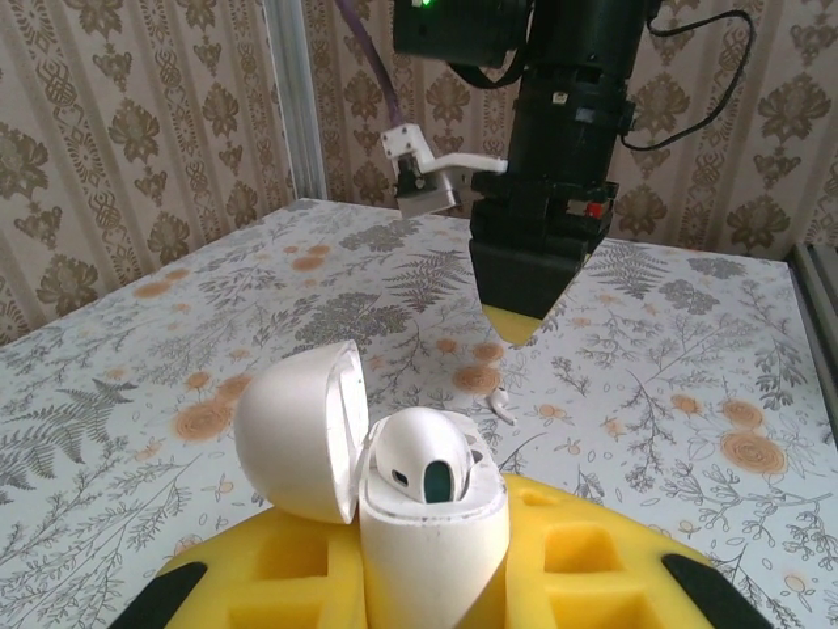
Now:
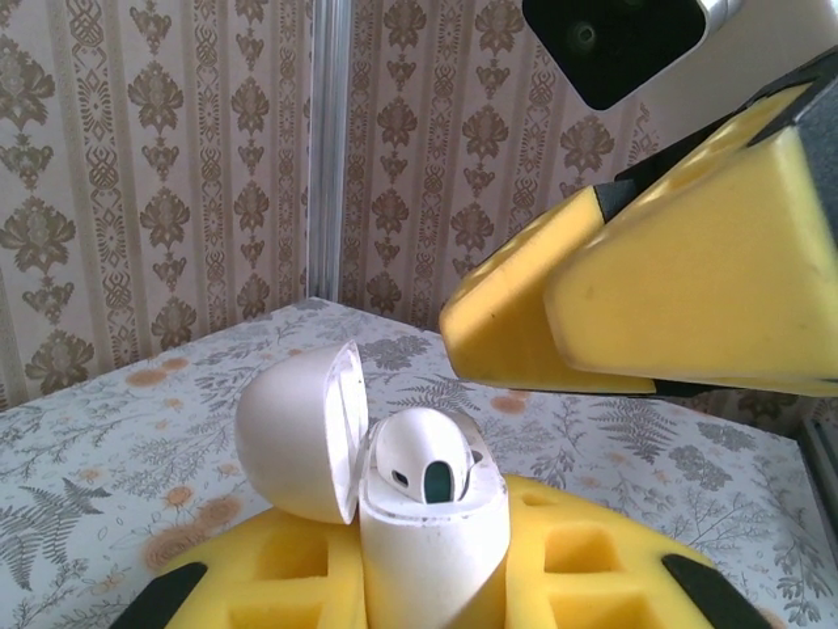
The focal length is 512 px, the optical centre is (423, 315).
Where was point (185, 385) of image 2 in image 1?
[189, 291]
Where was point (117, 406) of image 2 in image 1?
[129, 317]
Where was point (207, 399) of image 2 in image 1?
[211, 299]
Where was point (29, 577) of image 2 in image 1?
[80, 454]
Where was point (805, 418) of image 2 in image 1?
[798, 242]
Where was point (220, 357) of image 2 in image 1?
[219, 263]
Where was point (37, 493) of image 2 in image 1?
[72, 393]
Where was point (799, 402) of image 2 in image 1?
[791, 226]
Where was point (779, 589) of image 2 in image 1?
[757, 384]
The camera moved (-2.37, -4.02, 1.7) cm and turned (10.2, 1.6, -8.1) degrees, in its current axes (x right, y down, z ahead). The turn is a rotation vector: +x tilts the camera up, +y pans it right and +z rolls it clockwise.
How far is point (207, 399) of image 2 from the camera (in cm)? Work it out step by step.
In image 1: (211, 299)
Lens distortion: small
Corrected for the turn = (211, 299) rotated by (-10.2, -1.6, 8.1) degrees = (191, 359)
Parallax in y = 359 − 399 = -40 px
Pixels from centre = 359 − 315 = 44 px
Depth = (focal length × move down − pixels from centre × move ahead) ÷ parallax = (512 × (-4.02) − 44 × 1.7) ÷ (-40) = (-2058.24 − 74.8) ÷ (-40) = -2133.04 ÷ (-40) = 53.3 cm
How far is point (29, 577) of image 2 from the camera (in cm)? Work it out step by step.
In image 1: (80, 454)
Lens distortion: small
Corrected for the turn = (80, 454) rotated by (-10.2, -1.6, 8.1) degrees = (13, 505)
Parallax in y = 505 − 577 = -72 px
Pixels from centre = 505 − 315 = 190 px
Depth = (focal length × move down − pixels from centre × move ahead) ÷ parallax = (512 × (-4.02) − 190 × 1.7) ÷ (-72) = (-2058.24 − 323) ÷ (-72) = -2381.24 ÷ (-72) = 33.1 cm
